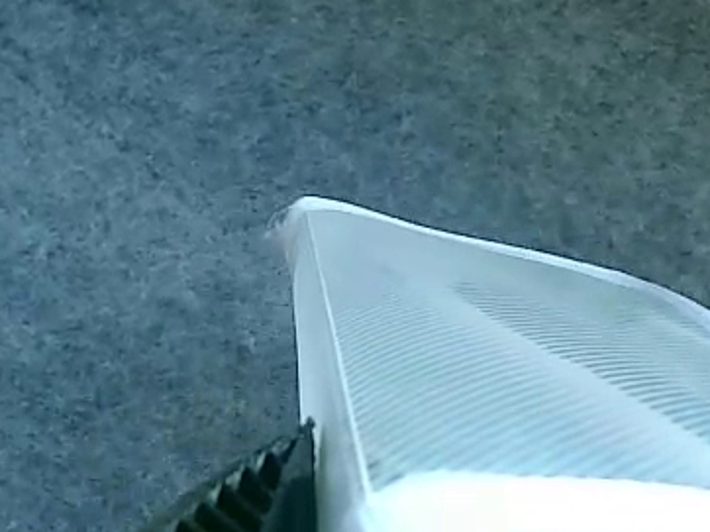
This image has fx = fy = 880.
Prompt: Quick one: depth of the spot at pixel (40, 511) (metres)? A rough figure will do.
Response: 0.32 metres

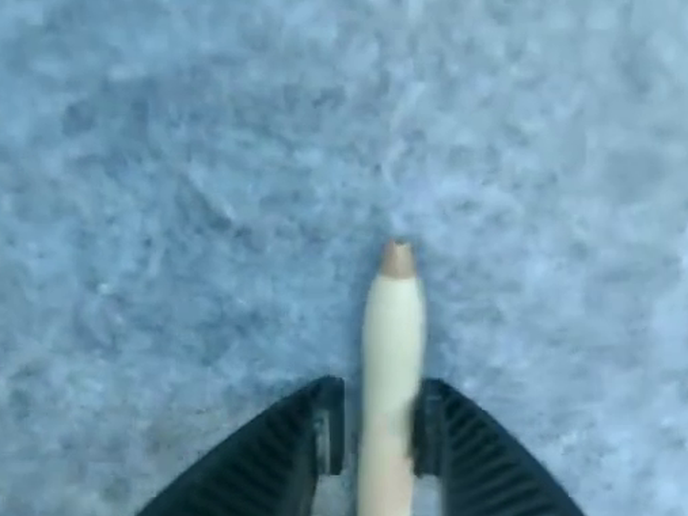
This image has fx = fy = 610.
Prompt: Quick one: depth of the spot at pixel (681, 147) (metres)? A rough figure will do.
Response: 0.10 metres

